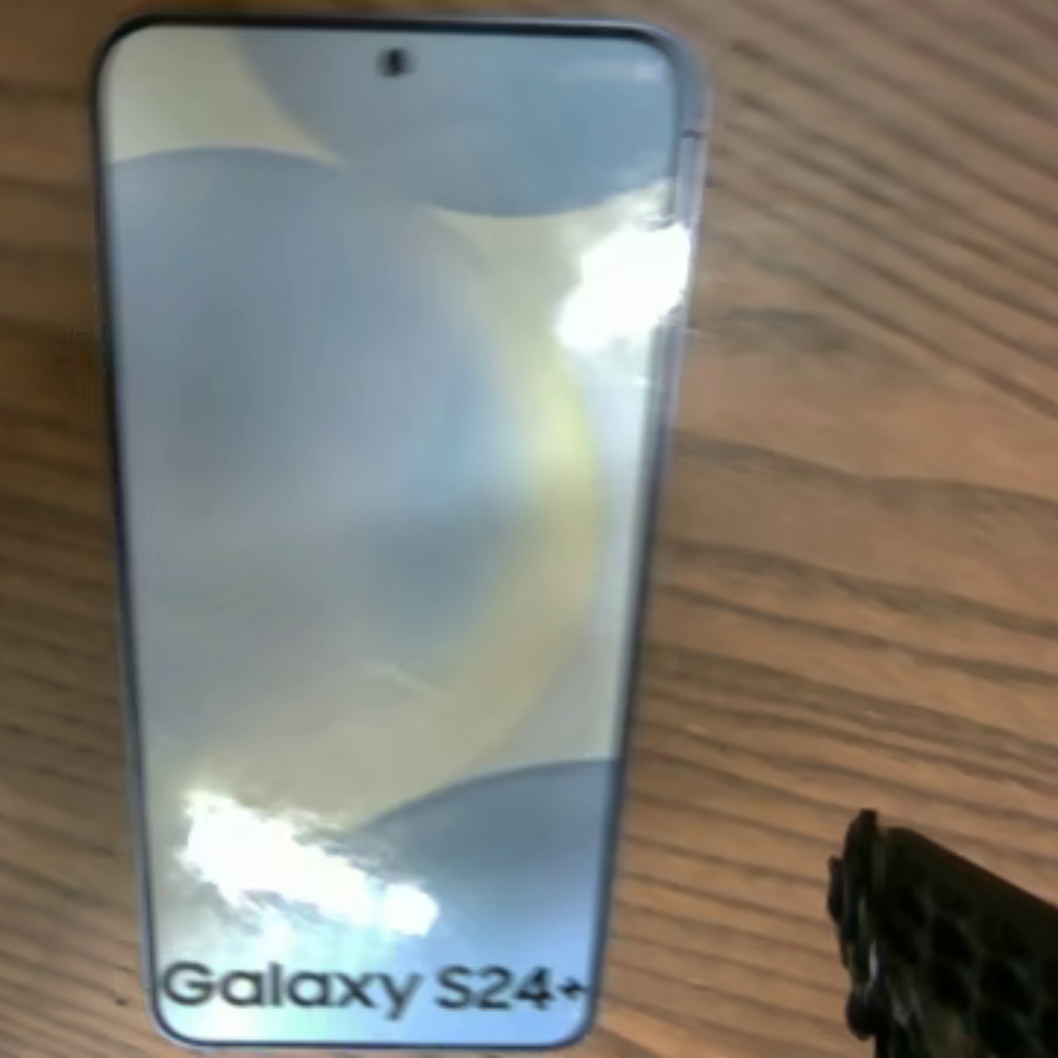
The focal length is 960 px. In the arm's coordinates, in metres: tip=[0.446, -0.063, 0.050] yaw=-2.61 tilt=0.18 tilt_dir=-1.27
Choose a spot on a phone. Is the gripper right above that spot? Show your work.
Phone: at (383, 501)
Going straight down, the gripper lands at: (379, 676)
Gap right in the picture: about 0.000 m
Gap up in the picture: about 0.027 m
Picture right, in the arm's axes = (cos(yaw), sin(yaw)) = (cos(-2.61), sin(-2.61)) = (-0.862, -0.507)
Picture up, in the arm's axes = (-sin(yaw), cos(yaw)) = (0.507, -0.862)
Move = gap right * picture right + gap up * picture up = 0.000 * (-0.862, -0.507) + 0.027 * (0.507, -0.862) = (0.014, -0.023) m
Target = tip + move = (0.446, -0.063) + (0.014, -0.023) = (0.460, -0.086) m
Distance to move = sqrt(0.014^2 + (-0.023)^2) = 0.027 m
Lined up (within 0.02 m)? 0.027 >= 0.02, so no
